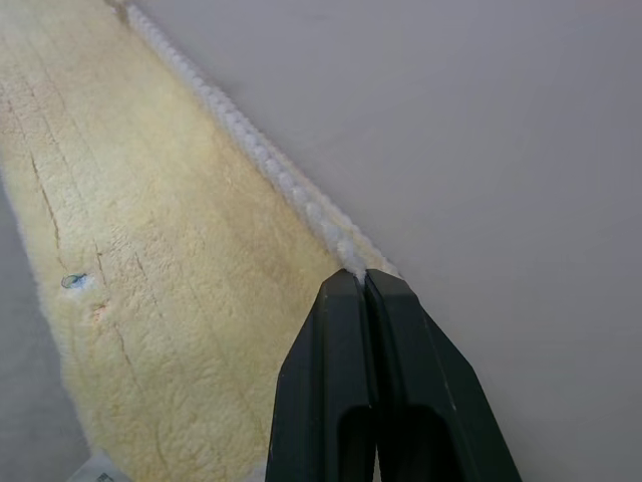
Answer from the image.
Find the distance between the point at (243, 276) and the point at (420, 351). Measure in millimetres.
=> 62 millimeters
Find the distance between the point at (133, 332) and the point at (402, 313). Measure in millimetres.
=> 76 millimeters
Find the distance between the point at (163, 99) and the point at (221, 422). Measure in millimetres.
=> 123 millimeters
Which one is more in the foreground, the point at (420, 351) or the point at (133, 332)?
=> the point at (420, 351)
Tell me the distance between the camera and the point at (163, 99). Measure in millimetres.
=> 156 millimeters
